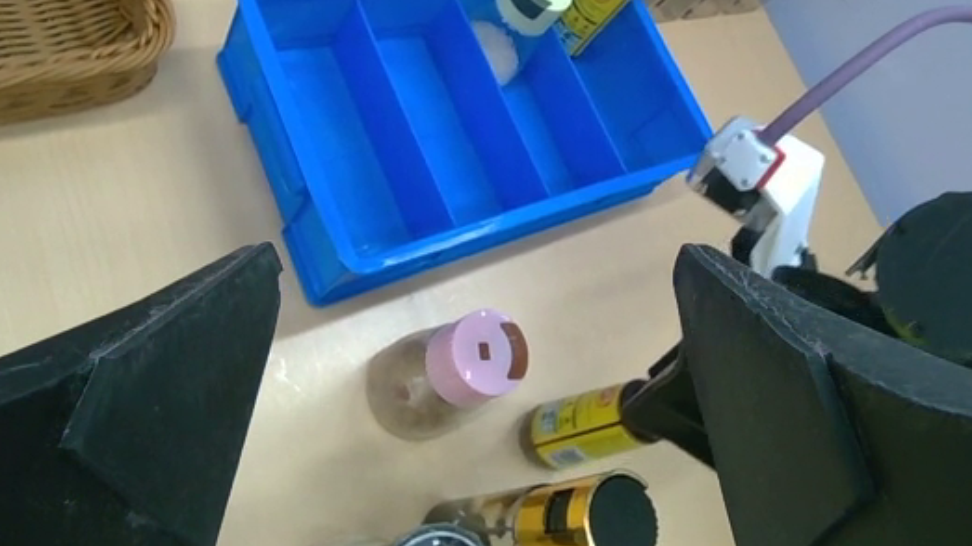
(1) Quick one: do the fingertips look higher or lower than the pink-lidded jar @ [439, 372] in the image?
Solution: higher
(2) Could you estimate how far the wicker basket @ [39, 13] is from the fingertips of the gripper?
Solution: 419 mm
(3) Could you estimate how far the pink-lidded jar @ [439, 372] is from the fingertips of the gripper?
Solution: 252 mm
